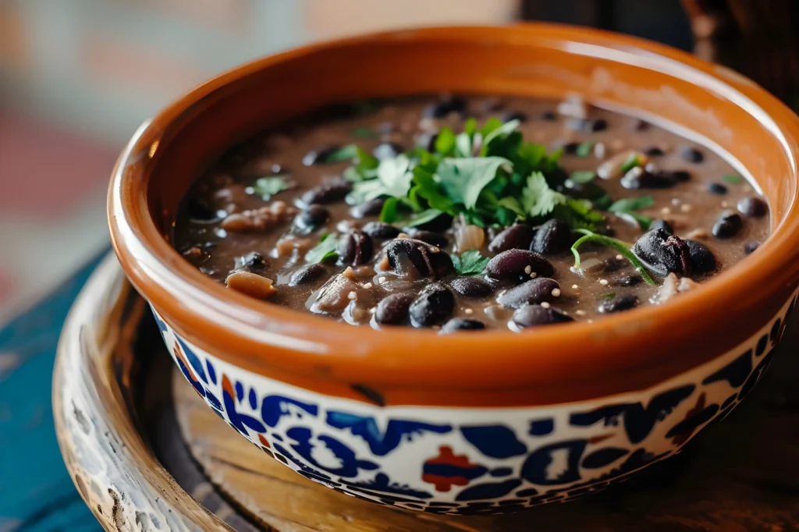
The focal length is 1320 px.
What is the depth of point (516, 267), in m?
0.257
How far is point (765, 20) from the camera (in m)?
0.378
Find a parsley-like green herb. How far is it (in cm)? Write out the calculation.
Position in the image: (614, 246)
Opposite edges: (578, 238), (656, 285)
Size in the image = √((656 - 578)² + (285 - 238)²) = 91 px
True size ≈ 1.8 cm
Distance from the camera = focal length × true size / size in the image = 1320 × 1.8 / 91 = 26.1 cm
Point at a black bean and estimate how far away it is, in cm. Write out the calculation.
Position in the image: (519, 266)
Opposite edges: (486, 267), (552, 265)
Size in the image = √((552 - 486)² + (267 - 265)²) = 66 px
True size ≈ 1.3 cm
Distance from the camera = focal length × true size / size in the image = 1320 × 1.3 / 66 = 26.0 cm
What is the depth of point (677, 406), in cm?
22.5
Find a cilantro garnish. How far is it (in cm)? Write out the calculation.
Position in the image: (471, 180)
Opposite edges: (344, 173), (603, 193)
Size in the image = √((603 - 344)² + (193 - 173)²) = 260 px
True size ≈ 5.6 cm
Distance from the camera = focal length × true size / size in the image = 1320 × 5.6 / 260 = 28.4 cm
